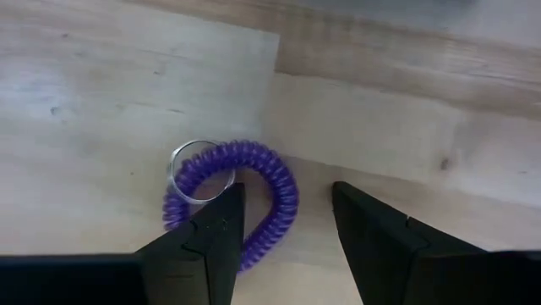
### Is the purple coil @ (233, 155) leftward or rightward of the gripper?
left

